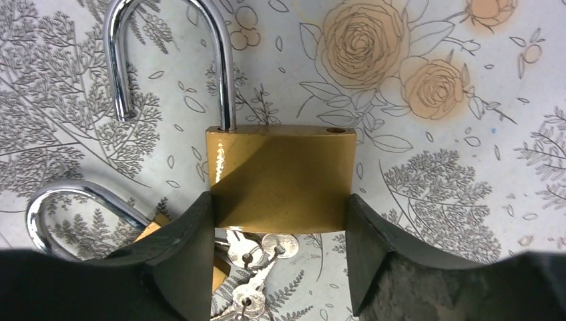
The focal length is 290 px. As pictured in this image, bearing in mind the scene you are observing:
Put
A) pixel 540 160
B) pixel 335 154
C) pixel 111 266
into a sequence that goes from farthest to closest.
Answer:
pixel 540 160, pixel 335 154, pixel 111 266

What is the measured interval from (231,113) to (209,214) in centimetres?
4.6

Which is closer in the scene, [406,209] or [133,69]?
[133,69]

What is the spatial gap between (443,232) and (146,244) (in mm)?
151

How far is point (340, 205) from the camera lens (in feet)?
0.434

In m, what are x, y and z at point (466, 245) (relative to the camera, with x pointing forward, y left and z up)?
(0.164, -0.104, -0.046)

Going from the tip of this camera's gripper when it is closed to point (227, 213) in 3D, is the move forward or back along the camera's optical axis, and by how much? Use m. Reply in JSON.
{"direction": "back", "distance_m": 0.018}

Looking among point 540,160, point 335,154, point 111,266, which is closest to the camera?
point 111,266

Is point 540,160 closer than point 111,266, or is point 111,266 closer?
point 111,266

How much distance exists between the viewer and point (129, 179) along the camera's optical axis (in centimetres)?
14.9

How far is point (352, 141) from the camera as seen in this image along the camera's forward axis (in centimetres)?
12.6

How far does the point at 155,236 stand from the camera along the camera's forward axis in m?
0.089

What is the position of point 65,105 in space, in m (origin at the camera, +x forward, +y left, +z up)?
(0.135, 0.104, 0.028)

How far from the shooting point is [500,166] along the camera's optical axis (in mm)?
147

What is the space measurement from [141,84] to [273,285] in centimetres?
13.1

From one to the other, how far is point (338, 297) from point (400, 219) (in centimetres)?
6.3

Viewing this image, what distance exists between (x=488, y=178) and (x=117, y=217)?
0.199 metres

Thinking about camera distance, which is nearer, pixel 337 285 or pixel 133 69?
pixel 133 69

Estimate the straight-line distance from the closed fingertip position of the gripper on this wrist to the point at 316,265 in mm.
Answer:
48

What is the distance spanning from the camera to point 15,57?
0.128m

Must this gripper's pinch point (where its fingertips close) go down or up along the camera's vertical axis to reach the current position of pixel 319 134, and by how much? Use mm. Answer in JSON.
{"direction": "up", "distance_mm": 31}

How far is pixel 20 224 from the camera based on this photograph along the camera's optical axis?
0.158 metres

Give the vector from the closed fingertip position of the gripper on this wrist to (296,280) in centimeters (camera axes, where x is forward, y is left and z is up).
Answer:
(2.3, -0.7, -5.1)

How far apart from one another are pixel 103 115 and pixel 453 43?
0.540 ft

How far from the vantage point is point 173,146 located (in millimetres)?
142

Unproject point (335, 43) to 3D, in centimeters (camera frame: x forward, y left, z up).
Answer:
(12.6, -2.2, 5.3)

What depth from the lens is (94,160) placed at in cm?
14.5
